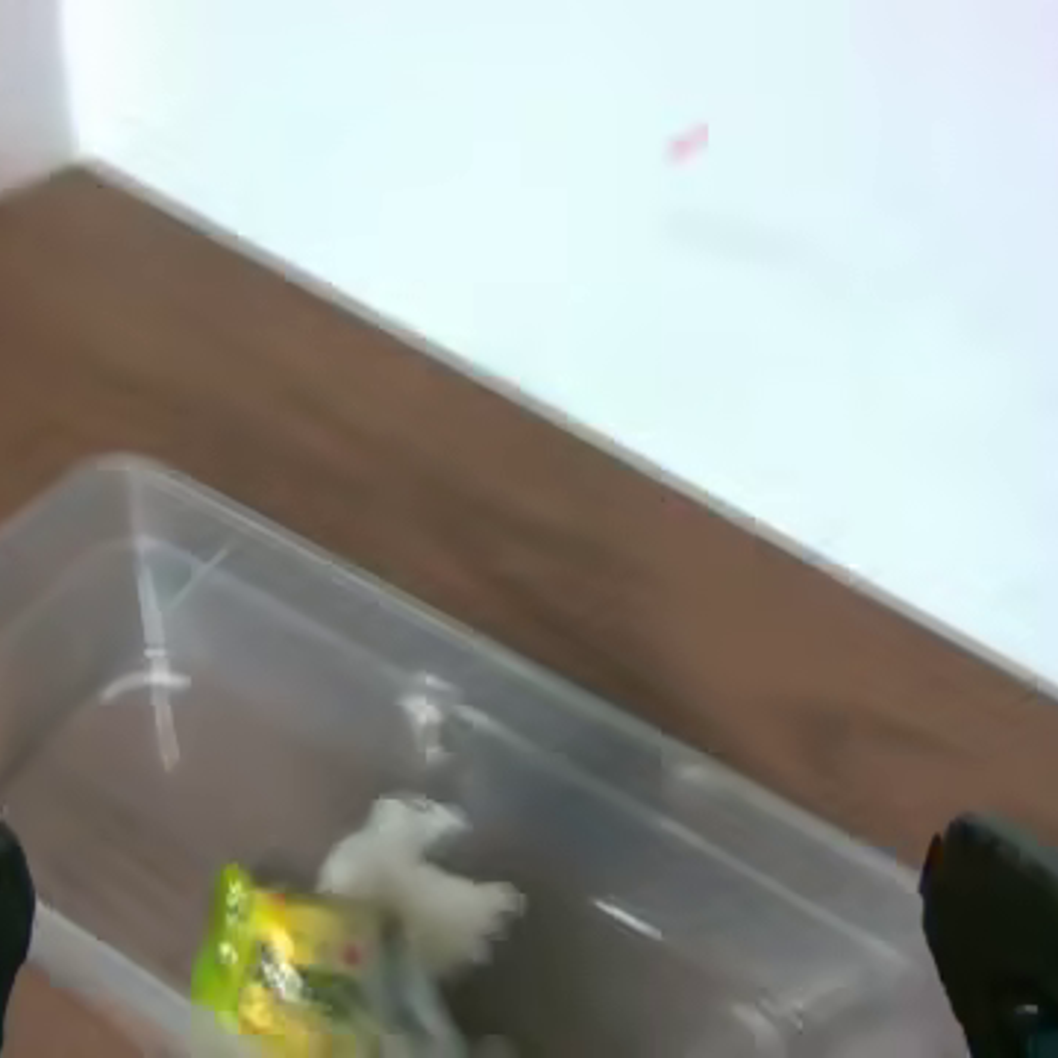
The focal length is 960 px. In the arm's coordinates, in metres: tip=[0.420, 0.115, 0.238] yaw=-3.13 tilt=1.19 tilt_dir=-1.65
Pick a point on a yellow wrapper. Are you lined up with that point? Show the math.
Yellow wrapper: at (268, 947)
Spot straight below the gripper: below the image
Gap right in the image ≈ -0.013 m
Gap up in the image ≈ 0.060 m
Image right, in the arm's axes = (cos(yaw), sin(yaw)) = (cos(-3.13), sin(-3.13)) = (-1.000, -0.012)
Image up, in the arm's axes = (-sin(yaw), cos(yaw)) = (0.012, -1.000)
Move = gap right × image right + gap up × image up = -0.013 × (-1.000, -0.012) + 0.060 × (0.012, -1.000) = (0.014, -0.060) m
New position = tip + move = (0.420, 0.115) + (0.014, -0.060) = (0.434, 0.055) m
Length of the move = √(0.014² + (-0.060)²) = 0.062 m
Lined up (within 0.02 m)? 0.062 ≥ 0.02, so no
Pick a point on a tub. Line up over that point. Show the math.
Tub: at (92, 633)
Spot straight below the gripper: below the image
Gap right in the image ≈ -0.092 m
Gap up in the image ≈ 0.159 m
Image right, in the arm's axes = (cos(yaw), sin(yaw)) = (cos(-3.13), sin(-3.13)) = (-1.000, -0.012)
Image up, in the arm's axes = (-sin(yaw), cos(yaw)) = (0.012, -1.000)
Move = gap right × image right + gap up × image up = -0.092 × (-1.000, -0.012) + 0.159 × (0.012, -1.000) = (0.094, -0.158) m
New position = tip + move = (0.420, 0.115) + (0.094, -0.158) = (0.514, -0.043) m
Length of the move = √(0.094² + (-0.158)²) = 0.184 m
Lined up before moving (within 0.02 m)? 0.184 ≥ 0.02, so no
